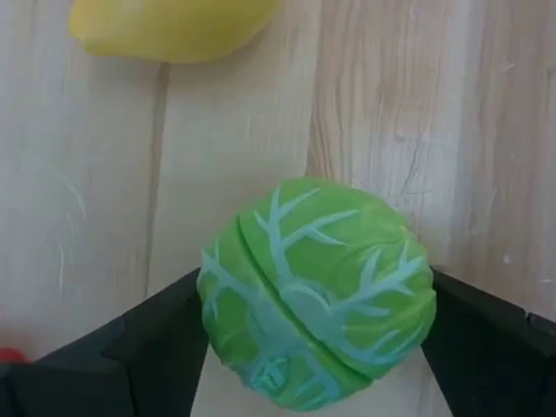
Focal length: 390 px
- Roughly how far is the green cabbage @ column 317, row 292 from the yellow lemon @ column 170, row 27 in the actual scene? (Unit: centimetres)
- 6.8 centimetres.
- The green cabbage — how wide is it in reality? (Unit: centimetres)
- 4.9 centimetres.
